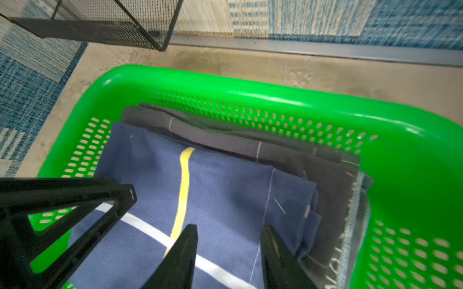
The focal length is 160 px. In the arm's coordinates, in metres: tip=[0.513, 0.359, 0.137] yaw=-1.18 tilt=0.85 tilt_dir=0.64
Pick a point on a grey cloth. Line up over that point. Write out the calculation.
Grey cloth: at (333, 176)
Going straight down, the gripper lands at: (242, 228)
Gap right in the picture: about 0.067 m
Gap up in the picture: about 0.034 m
Picture right, in the arm's axes = (cos(yaw), sin(yaw)) = (cos(-1.18), sin(-1.18)) = (0.381, -0.925)
Picture up, in the arm's axes = (-sin(yaw), cos(yaw)) = (0.925, 0.381)
Move = gap right * picture right + gap up * picture up = 0.067 * (0.381, -0.925) + 0.034 * (0.925, 0.381) = (0.057, -0.049) m
New position = tip + move = (0.513, 0.359) + (0.057, -0.049) = (0.570, 0.310) m
Length of the move = sqrt(0.057^2 + (-0.049)^2) = 0.075 m
Lined up already (within 0.02 m)? 0.075 >= 0.02, so no
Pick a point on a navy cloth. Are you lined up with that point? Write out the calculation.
Navy cloth: at (238, 192)
Going straight down, the gripper lands at: (242, 228)
Gap right in the picture: about 0.000 m
Gap up in the picture: about 0.026 m
Picture right, in the arm's axes = (cos(yaw), sin(yaw)) = (cos(-1.18), sin(-1.18)) = (0.381, -0.925)
Picture up, in the arm's axes = (-sin(yaw), cos(yaw)) = (0.925, 0.381)
Move = gap right * picture right + gap up * picture up = 0.000 * (0.381, -0.925) + 0.026 * (0.925, 0.381) = (0.024, 0.010) m
New position = tip + move = (0.513, 0.359) + (0.024, 0.010) = (0.537, 0.369) m
Length of the move = sqrt(0.024^2 + 0.010^2) = 0.026 m
Lined up (within 0.02 m)? 0.026 >= 0.02, so no
